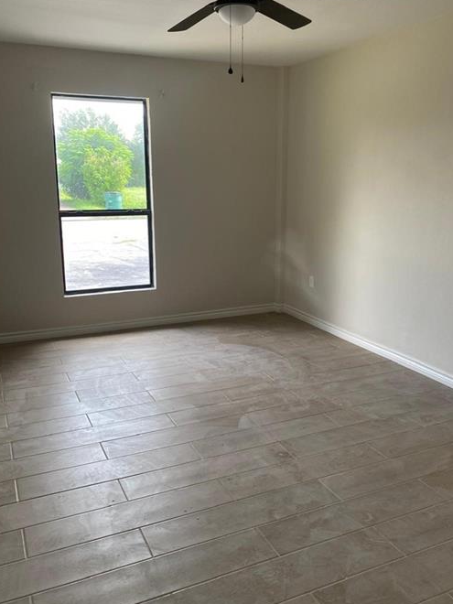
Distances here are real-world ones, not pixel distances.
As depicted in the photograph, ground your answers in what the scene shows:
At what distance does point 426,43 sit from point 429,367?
7.60 ft

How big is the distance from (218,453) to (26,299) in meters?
2.68

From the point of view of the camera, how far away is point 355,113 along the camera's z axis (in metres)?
4.22

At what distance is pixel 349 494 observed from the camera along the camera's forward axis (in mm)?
2369

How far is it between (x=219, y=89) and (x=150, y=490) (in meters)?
3.86

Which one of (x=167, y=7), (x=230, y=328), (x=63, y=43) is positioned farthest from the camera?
(x=230, y=328)

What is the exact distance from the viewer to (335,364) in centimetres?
402

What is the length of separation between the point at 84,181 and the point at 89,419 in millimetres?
2403

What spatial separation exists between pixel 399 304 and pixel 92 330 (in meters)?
2.81

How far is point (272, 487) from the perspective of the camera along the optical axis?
2.43 meters

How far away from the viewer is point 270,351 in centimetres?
432

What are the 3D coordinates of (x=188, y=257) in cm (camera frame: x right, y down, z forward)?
(-38, -45, 512)

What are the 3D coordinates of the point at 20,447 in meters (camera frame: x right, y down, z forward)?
(-1.13, 0.80, 2.82)

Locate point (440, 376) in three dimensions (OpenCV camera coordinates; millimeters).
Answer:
(1553, 540, 3645)

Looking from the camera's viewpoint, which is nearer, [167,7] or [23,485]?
[23,485]

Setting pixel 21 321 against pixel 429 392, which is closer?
pixel 429 392

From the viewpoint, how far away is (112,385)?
3.64 m

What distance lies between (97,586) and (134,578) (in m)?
0.13

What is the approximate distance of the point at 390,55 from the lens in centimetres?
377

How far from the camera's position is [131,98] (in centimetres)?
460

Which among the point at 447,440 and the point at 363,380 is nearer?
the point at 447,440

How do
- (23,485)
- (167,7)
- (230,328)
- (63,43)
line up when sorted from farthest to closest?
(230,328) → (63,43) → (167,7) → (23,485)

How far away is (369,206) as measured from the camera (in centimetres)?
418
